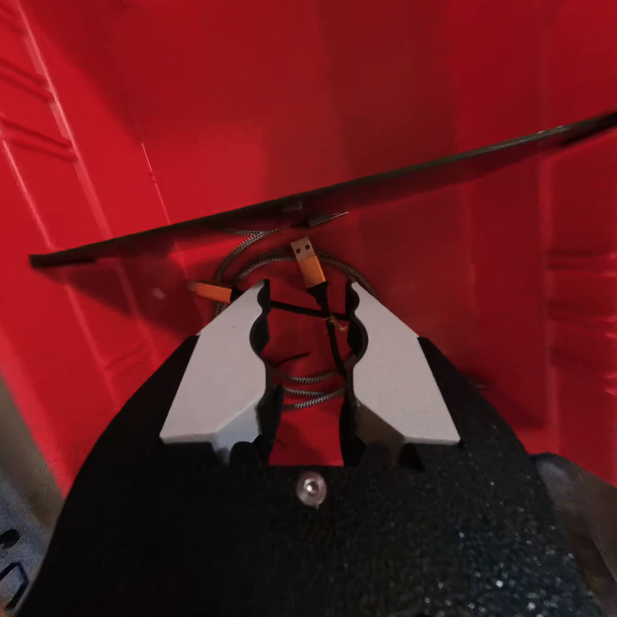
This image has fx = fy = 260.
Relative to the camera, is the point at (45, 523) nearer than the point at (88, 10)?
nope
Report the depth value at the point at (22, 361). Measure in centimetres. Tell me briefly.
Looks like 8.2 cm.
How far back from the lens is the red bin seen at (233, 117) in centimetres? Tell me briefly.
About 15.2 cm.
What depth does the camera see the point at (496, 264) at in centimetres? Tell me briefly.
That's 14.6 cm.
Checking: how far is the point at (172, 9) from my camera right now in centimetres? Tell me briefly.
Close to 14.0 cm.
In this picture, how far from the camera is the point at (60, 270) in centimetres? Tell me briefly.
Depth: 9.8 cm.
